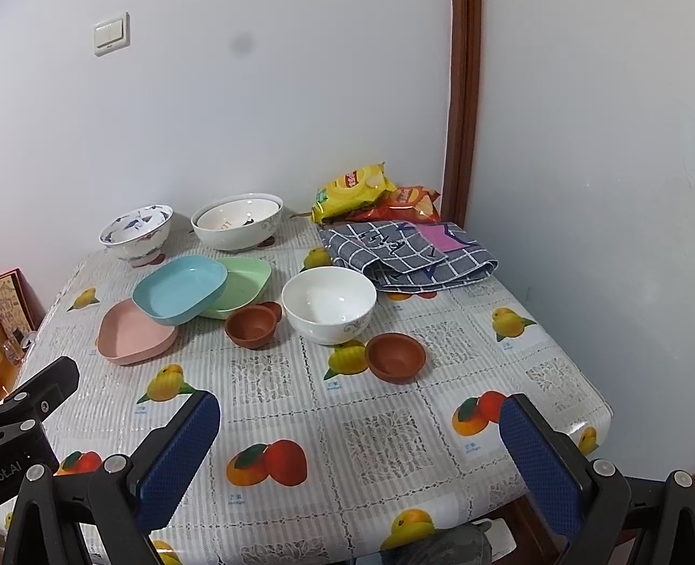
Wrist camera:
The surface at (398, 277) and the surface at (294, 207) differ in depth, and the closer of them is the surface at (398, 277).
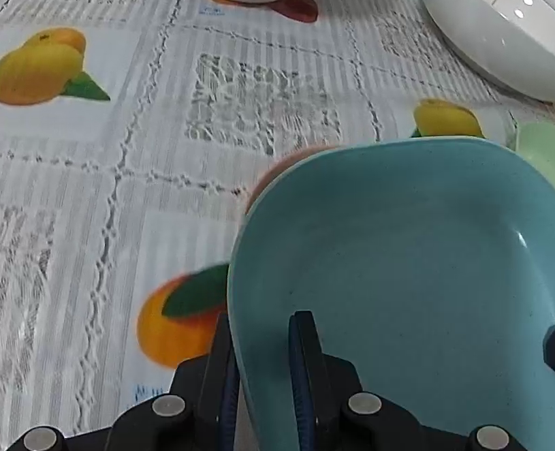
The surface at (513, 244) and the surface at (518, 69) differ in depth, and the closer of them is the surface at (513, 244).
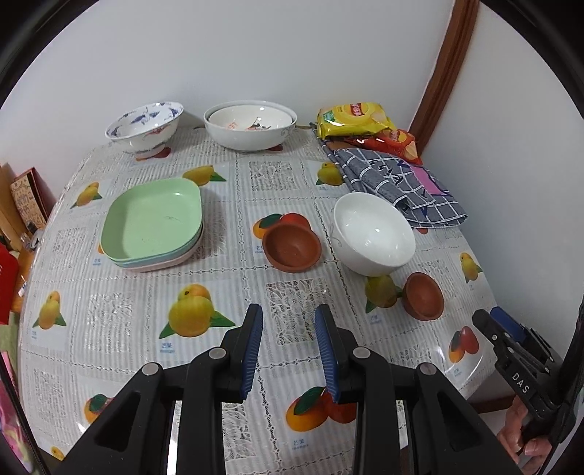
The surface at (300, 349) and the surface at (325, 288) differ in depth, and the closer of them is the surface at (300, 349).
